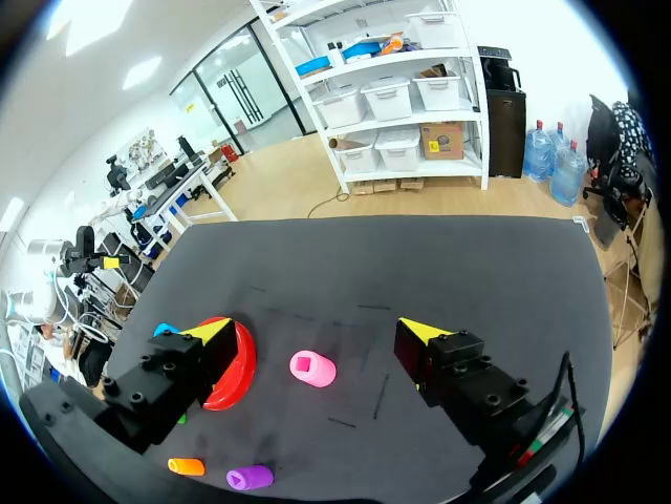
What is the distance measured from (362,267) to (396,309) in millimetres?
93

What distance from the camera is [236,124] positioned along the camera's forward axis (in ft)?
11.898

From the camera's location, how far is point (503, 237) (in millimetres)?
267

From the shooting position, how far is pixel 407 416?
7.03 inches

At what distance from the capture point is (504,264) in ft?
0.796

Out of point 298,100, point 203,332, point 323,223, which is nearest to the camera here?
point 203,332

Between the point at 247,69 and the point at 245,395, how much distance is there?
415.1 cm

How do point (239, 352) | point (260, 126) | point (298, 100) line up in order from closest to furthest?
point (239, 352), point (298, 100), point (260, 126)

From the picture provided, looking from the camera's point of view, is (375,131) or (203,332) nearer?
(203,332)

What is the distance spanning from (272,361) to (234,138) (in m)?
4.519

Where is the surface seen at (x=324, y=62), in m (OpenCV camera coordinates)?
(0.009, -1.163, 1.055)

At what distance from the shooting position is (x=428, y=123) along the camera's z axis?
1.179m

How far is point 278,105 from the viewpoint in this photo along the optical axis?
123.81 inches

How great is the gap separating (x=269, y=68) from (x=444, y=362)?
12.653 ft

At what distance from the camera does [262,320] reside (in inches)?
13.67

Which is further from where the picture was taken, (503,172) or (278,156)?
(278,156)

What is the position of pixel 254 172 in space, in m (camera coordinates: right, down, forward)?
(-0.996, -1.051, 2.986)

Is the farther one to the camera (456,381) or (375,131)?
(375,131)

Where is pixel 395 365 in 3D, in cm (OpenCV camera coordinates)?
(8.7, 14.4, 22.7)

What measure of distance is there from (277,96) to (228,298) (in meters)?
3.696

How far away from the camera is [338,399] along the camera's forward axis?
22.3 cm

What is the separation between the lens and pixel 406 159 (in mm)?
1326

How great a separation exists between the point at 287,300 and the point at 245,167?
3.547 m
